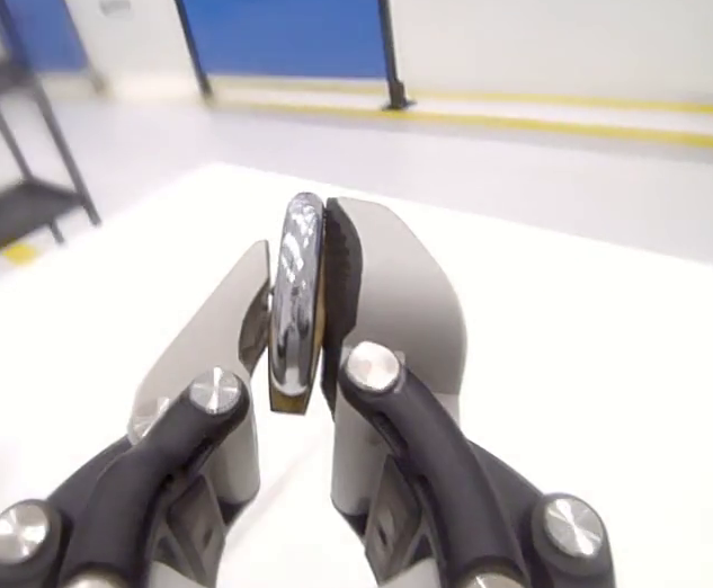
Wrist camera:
What's the depth of point column 288, row 58 in this frame? A rough figure will do. Use a full sentence.

The range from the camera to point column 288, row 58 is 2.8 m.

please estimate depth for point column 638, row 167
A rough figure will do. Use a full sentence.

Point column 638, row 167 lies at roughly 1.7 m from the camera.

need distance point column 256, row 151 to point column 288, row 58
A rough figure will do. Use a full sentence.

The distance from point column 256, row 151 to point column 288, row 58 is 0.7 m.

Camera-to-point column 443, row 383 range? A rough figure will do. Use a full sentence.

Looking through the camera, point column 443, row 383 is about 0.1 m away.

Which one is farther, camera-wise: point column 676, row 443 or point column 256, row 151? Use a full sentence.

Depth comparison of point column 676, row 443 and point column 256, row 151: the farther is point column 256, row 151.

Pick the farther one: point column 169, row 44 or point column 124, row 246. Use a full sentence.

Of the pair point column 169, row 44 and point column 124, row 246, the one farther out is point column 169, row 44.

What's the straight distance from point column 443, row 383 over to point column 676, row 443? A rough figure will do. Use a full sentence.

Going straight from point column 443, row 383 to point column 676, row 443 covers 0.3 m.

